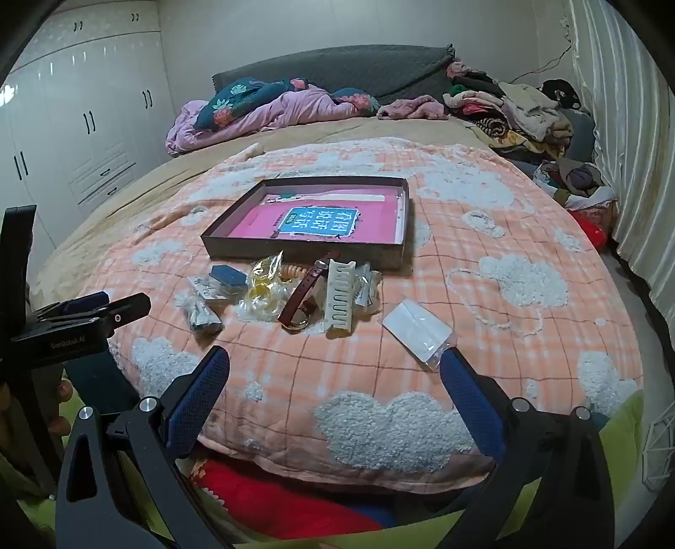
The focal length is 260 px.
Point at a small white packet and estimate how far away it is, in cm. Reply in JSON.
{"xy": [419, 331], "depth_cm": 23.6}
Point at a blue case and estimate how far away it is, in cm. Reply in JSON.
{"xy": [228, 274], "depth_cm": 31.7}
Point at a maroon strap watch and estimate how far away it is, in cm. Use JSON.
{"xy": [306, 291], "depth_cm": 27.6}
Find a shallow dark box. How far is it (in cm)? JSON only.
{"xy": [303, 253], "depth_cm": 33.8}
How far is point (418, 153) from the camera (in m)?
0.717
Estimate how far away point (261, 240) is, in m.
0.337
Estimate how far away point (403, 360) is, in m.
0.232
